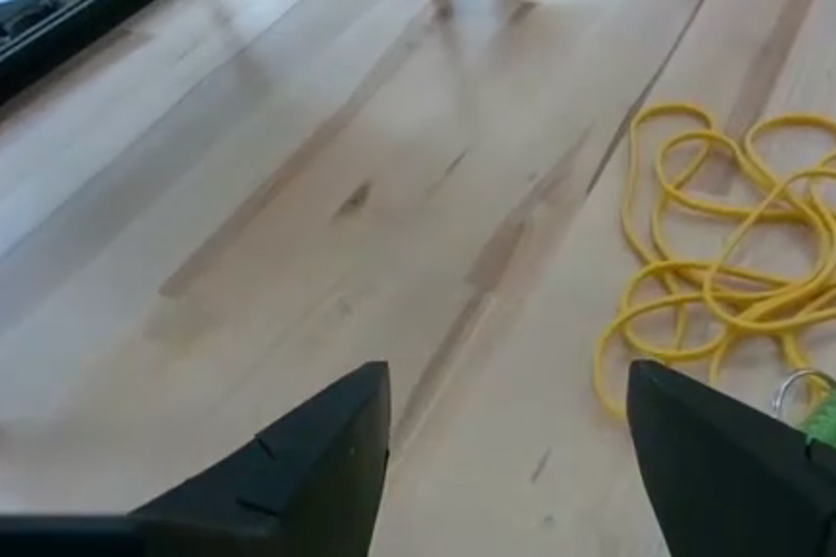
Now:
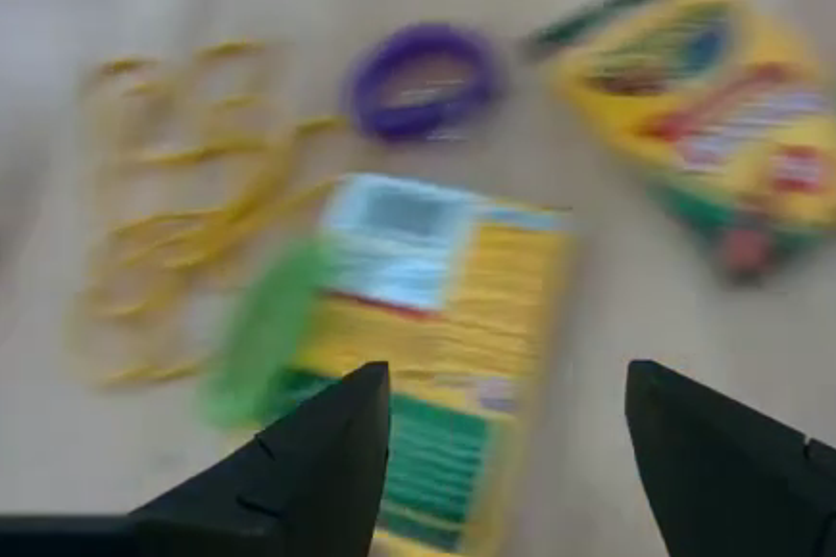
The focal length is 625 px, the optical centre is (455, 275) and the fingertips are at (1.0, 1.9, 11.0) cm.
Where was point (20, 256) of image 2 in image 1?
[547, 258]
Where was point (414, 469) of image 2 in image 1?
out of view
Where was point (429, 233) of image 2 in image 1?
out of view
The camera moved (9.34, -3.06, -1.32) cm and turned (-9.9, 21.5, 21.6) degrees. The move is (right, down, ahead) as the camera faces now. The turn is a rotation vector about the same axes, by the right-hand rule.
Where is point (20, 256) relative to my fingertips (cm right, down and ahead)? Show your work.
In image 1: (547, 258)
Lens distortion: small
Corrected for the turn = (547, 258) rotated by (9.9, -21.5, -21.6) degrees = (279, 159)
Shift in x = 279 - 20 = 259 px
Pixels from centre = 279 - 455 = -176 px
Depth = (focal length * move right - pixels from centre * move ahead) / shift = (625 * 9.34 - (-176) * (-1.32)) / 259 = (5837.5 - 232.32) / 259 = 5605.18 / 259 = 21.6 cm
Right of the camera ≈ -15.2 cm
Down from the camera ≈ -0.7 cm
From the fingertips = (right, down, depth) - fingertips = (-15.2, -0.7, 21.6) - (1.0, 1.9, 11.0) = (-16.2, -2.6, 10.6) cm
Would the fingertips close on that exact spot? no
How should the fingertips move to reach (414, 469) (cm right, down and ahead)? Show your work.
In image 1: out of view, so can't triangulate
Depth by eye ≈ 15.6 cm
Right of the camera = (x - centre x) * depth / focal length = (414 - 455) * 15.6 / 625 = -1.0 cm
Down from the camera = (y - centre y) * depth / focal length = (469 - 275) * 15.6 / 625 = 4.8 cm
From the fingertips = (right, down, depth) - fingertips = (-1.0, 4.8, 15.6) - (1.0, 1.9, 11.0) = (-2.0, 2.9, 4.6) cm
Would the fingertips close on that exact spot? no
